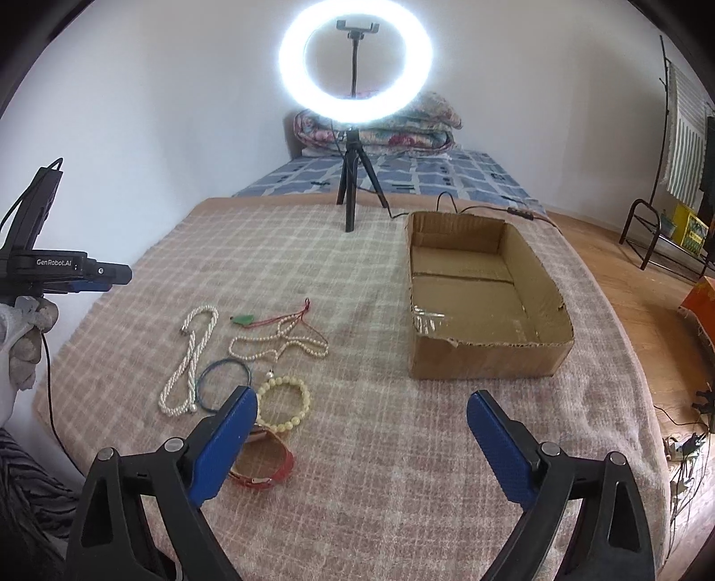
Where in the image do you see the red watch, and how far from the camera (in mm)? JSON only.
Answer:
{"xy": [264, 465], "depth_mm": 203}

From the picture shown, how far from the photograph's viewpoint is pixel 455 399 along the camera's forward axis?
0.803ft

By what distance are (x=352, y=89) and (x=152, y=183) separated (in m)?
0.53

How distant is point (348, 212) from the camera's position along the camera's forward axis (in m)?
0.51

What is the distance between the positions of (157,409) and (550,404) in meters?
0.43

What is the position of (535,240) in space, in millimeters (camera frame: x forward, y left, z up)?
(471, -361, 145)

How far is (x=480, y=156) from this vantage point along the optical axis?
123.7 centimetres

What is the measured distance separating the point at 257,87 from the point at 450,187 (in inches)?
33.24

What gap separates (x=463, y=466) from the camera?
7.62 inches

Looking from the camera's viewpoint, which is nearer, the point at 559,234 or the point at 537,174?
the point at 559,234

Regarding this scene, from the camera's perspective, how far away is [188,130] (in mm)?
546

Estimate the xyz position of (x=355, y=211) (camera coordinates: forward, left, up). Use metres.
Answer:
(0.568, 0.008, 0.214)

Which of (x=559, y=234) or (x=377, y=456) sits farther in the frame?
(x=559, y=234)

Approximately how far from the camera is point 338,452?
0.21 metres

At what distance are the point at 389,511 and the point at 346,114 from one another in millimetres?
568

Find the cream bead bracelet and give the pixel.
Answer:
[283,404]

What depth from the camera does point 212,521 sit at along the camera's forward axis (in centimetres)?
15.9

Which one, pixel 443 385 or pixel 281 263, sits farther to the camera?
pixel 281 263

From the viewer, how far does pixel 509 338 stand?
0.924ft
